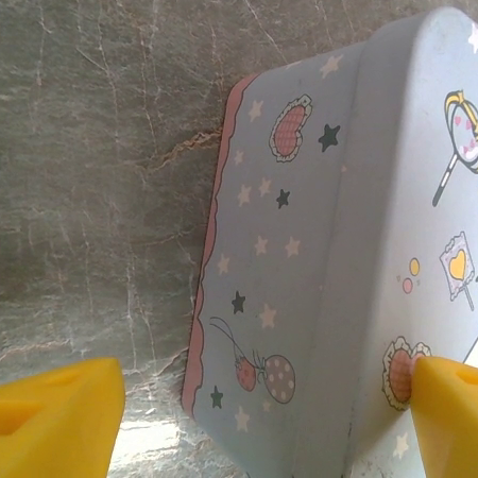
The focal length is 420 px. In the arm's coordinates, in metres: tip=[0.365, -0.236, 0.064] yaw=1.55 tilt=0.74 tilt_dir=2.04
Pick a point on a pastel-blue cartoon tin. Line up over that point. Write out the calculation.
Pastel-blue cartoon tin: pixel (285, 267)
Going straight down, the gripper lands at: (162, 315)
Gap right in the picture ≈ 0.015 m
Gap up in the picture ≈ 0.022 m
Picture right, in the arm's axes = (cos(yaw), sin(yaw)) = (cos(1.55), sin(1.55)) = (0.021, 1.000)
Picture up, in the arm's axes = (-sin(yaw), cos(yaw)) = (-1.000, 0.021)
Move = gap right · picture right + gap up · picture up = 0.015 · (0.021, 1.000) + 0.022 · (-1.000, 0.021) = (-0.022, 0.015) m
Goal = tip + move = (0.365, -0.236) + (-0.022, 0.015) = (0.343, -0.221) m
Length of the move = √((-0.022)² + 0.015²) = 0.027 m
Lined up to begin with (within 0.02 m)? 0.027 ≥ 0.02, so no
